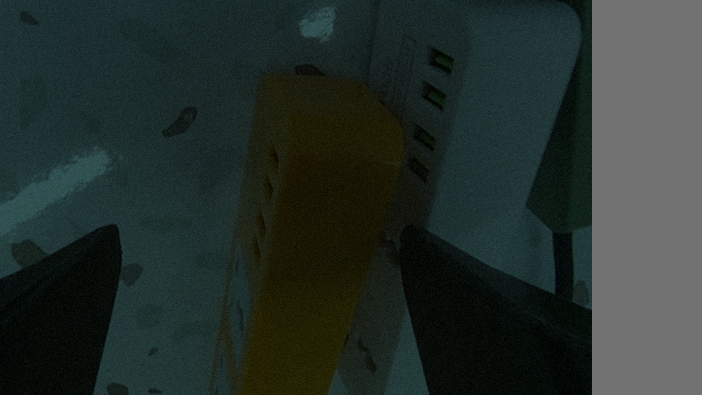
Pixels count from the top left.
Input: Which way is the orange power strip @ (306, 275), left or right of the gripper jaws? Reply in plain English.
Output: In this image, the orange power strip @ (306, 275) sits on the gripper's right.
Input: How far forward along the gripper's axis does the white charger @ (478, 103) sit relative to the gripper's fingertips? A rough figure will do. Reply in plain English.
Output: Moving straight along its axis, the tool tip reaches the level of the white charger @ (478, 103) after 13 mm.
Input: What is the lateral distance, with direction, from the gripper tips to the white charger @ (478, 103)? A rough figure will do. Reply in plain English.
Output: Compared with the fingertips, the white charger @ (478, 103) sits off to the side by 54 mm right.
